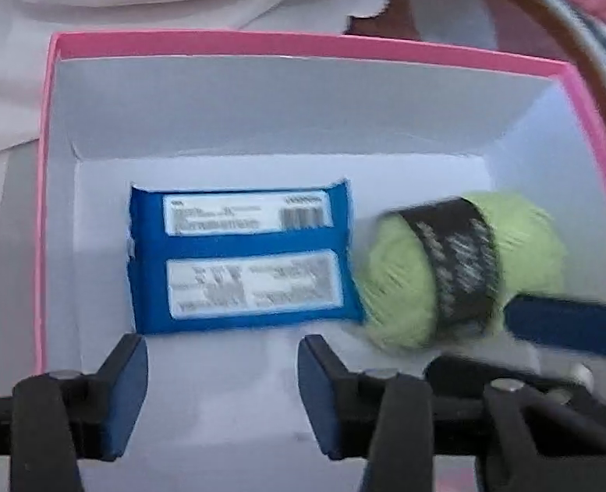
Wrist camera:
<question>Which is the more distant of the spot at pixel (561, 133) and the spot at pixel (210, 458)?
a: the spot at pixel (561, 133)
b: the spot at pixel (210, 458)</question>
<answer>a</answer>
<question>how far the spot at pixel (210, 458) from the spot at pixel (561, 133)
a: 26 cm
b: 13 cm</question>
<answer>a</answer>
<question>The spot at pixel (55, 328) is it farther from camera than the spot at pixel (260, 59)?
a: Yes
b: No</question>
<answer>b</answer>
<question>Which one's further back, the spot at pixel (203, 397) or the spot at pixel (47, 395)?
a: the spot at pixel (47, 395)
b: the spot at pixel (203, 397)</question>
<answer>b</answer>
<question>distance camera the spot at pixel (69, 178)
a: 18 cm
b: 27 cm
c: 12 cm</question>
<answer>b</answer>
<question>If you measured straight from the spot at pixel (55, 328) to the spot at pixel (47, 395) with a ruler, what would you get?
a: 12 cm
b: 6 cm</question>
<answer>a</answer>
